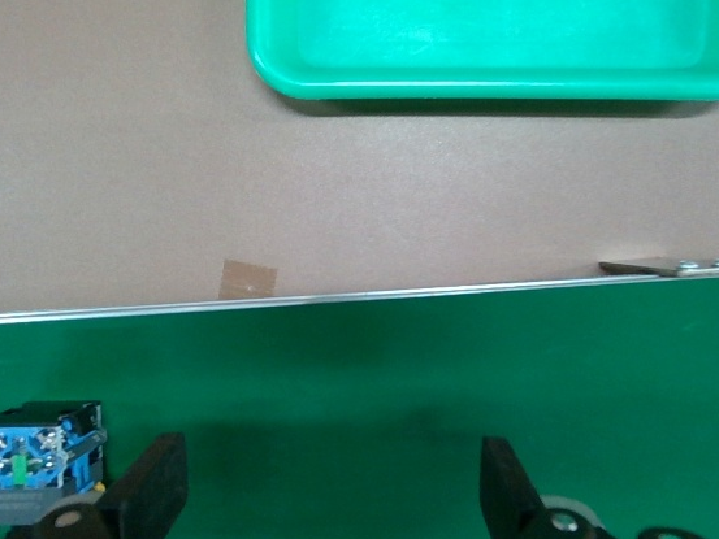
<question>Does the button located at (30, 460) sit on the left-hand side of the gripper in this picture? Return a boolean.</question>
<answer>true</answer>
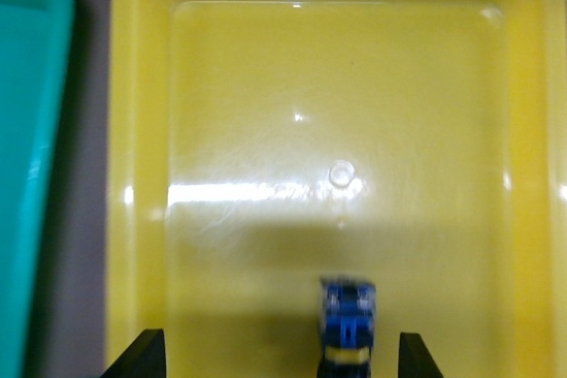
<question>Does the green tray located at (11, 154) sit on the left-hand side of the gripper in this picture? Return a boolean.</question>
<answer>true</answer>
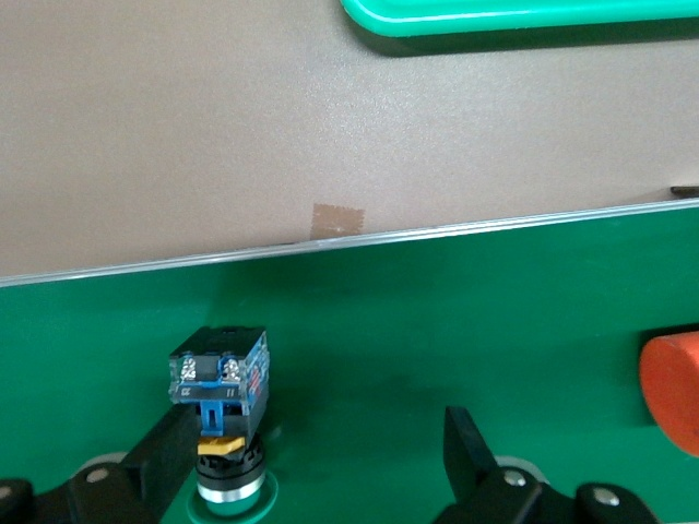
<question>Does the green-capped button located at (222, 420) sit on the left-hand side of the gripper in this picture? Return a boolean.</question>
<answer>true</answer>
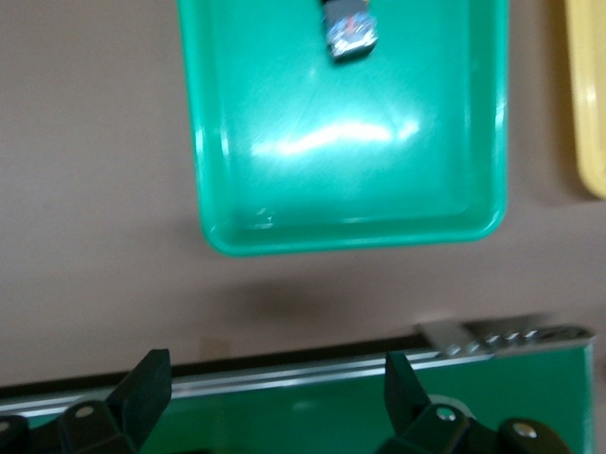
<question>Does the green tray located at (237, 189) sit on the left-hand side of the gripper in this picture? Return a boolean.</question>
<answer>true</answer>
